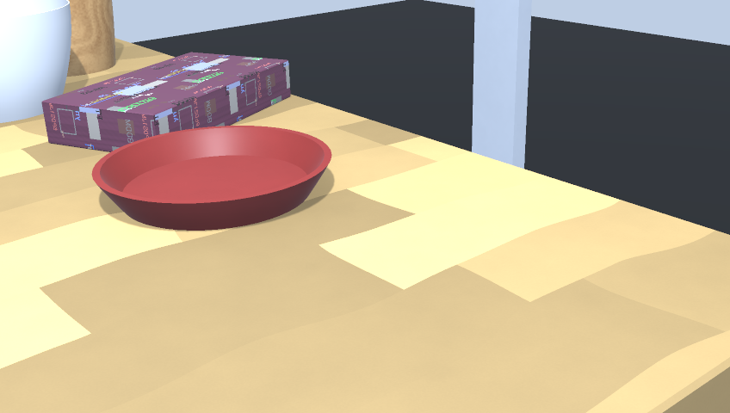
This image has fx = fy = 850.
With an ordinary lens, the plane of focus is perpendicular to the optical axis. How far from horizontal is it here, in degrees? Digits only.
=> 68
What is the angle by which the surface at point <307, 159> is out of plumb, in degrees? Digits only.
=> 33
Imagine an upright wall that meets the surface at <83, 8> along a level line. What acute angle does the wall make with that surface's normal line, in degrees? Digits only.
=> 88
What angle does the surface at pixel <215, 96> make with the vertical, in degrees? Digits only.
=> 0
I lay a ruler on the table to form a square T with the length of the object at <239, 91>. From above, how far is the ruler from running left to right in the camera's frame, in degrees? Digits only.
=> 26
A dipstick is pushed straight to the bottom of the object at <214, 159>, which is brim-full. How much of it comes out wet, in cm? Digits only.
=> 1.6
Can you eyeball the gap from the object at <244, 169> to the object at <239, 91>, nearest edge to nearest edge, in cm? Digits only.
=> 1.3
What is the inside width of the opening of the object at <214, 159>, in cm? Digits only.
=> 12.9
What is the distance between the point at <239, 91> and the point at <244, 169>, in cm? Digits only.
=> 13.1
